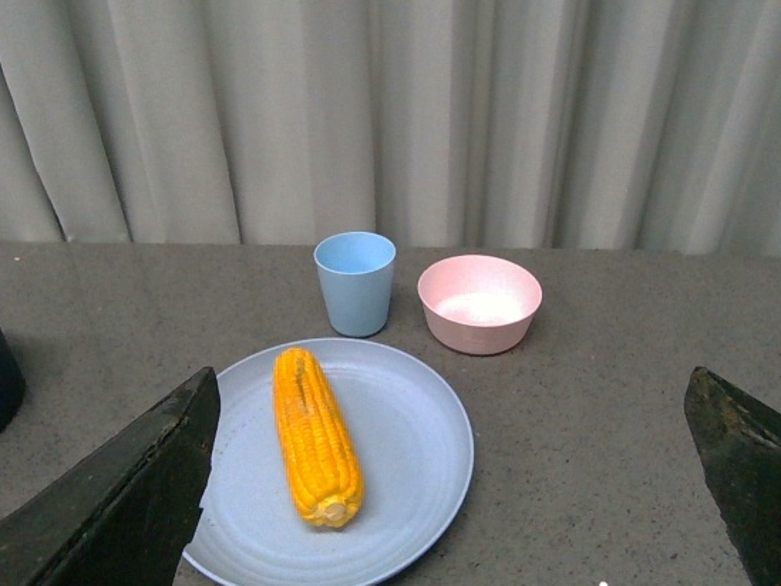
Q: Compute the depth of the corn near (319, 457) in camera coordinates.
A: 0.371 meters, roughly.
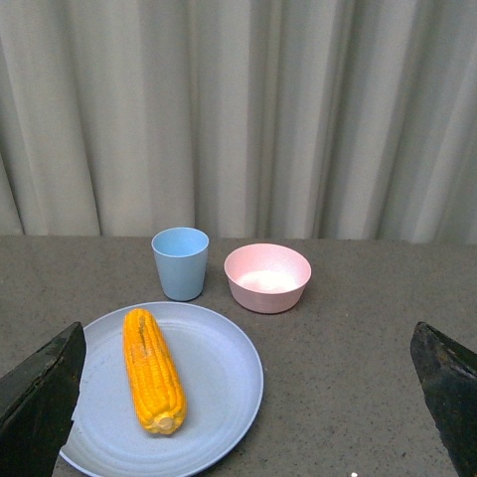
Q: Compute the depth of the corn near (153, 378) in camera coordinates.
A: 0.377 meters, roughly.
